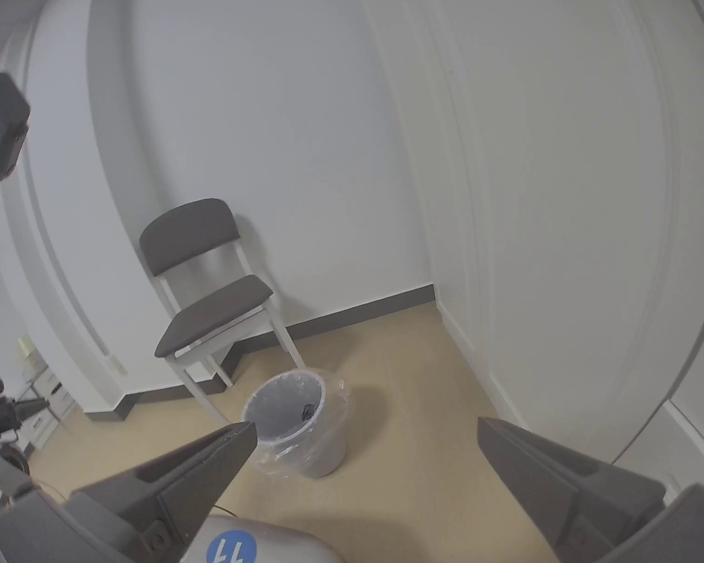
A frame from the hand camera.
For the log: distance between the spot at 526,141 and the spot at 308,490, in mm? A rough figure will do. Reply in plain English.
I get 847 millimetres.
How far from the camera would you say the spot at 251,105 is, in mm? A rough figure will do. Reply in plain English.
It's roughly 819 millimetres from the lens.
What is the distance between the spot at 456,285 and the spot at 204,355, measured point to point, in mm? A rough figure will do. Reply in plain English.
Around 749 millimetres, point to point.
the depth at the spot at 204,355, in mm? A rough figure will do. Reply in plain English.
Looks like 614 millimetres.
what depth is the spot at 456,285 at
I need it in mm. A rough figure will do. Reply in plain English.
The depth is 632 millimetres.
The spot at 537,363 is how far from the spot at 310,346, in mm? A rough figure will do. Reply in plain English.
Roughly 989 millimetres in a straight line.
